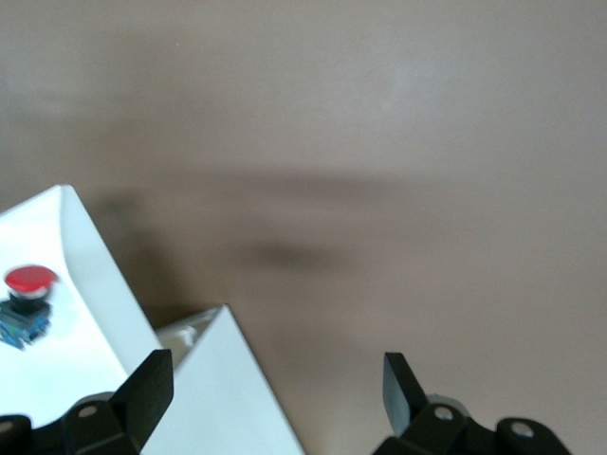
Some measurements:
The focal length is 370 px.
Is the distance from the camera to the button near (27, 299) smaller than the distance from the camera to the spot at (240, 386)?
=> Yes
